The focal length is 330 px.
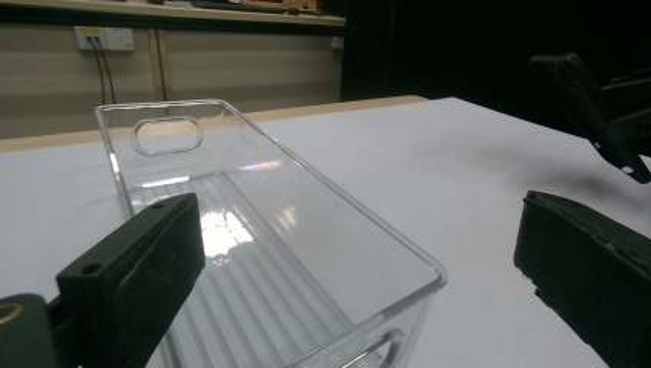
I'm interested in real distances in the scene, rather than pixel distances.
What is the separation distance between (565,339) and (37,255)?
1.102 feet

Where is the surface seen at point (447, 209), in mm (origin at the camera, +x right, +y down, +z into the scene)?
(117, 25, 316)

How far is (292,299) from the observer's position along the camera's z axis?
0.671ft

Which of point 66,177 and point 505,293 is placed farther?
point 66,177

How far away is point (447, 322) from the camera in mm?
200

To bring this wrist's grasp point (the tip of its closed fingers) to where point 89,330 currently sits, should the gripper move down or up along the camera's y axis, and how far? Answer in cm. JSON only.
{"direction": "down", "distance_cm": 1.9}

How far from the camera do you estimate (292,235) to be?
0.783 ft

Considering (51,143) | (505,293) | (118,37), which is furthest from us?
(118,37)

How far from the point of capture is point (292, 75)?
5.871 feet

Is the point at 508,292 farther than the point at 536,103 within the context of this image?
No

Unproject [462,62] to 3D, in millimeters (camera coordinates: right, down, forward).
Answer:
(518, -454, 1236)

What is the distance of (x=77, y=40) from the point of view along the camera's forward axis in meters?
1.13

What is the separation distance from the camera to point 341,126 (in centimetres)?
49.3

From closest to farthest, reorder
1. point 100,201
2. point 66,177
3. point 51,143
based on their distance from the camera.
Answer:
point 100,201 → point 66,177 → point 51,143

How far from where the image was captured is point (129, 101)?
1321 mm

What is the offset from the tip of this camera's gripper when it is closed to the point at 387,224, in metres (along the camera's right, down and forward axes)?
(0.018, 0.012, 0.040)

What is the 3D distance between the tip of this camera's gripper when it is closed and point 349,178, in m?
0.24

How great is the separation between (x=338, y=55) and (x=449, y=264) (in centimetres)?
187.9

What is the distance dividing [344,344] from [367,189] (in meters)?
0.24

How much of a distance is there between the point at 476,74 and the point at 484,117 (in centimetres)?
68.6

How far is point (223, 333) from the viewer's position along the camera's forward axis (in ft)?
0.59

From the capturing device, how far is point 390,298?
0.16 meters

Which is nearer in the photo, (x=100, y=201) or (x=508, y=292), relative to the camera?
(x=508, y=292)

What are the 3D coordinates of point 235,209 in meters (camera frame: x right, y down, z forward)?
(-0.074, 0.022, 0.279)

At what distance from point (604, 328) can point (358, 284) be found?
0.412 ft

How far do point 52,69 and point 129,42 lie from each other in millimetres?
264

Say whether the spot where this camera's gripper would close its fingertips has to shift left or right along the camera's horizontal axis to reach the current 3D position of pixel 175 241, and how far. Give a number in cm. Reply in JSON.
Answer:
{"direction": "left", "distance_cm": 4.6}
